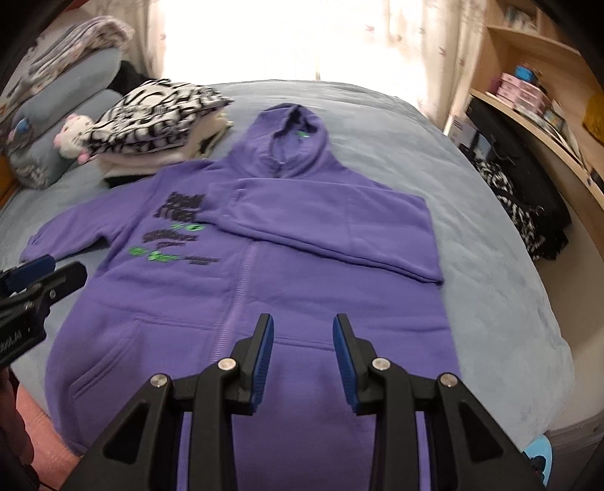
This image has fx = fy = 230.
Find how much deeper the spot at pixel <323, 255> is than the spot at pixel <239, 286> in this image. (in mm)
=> 44 millimeters
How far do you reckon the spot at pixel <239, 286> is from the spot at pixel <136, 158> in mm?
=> 390 millimeters
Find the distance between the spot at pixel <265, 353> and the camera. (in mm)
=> 89 millimeters
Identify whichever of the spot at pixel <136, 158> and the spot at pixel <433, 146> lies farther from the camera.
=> The spot at pixel <433, 146>
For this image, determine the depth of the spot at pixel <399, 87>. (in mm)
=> 950 millimeters
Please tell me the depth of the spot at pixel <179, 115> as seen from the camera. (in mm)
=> 329 millimeters
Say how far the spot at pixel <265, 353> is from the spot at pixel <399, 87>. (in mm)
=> 1438 millimeters
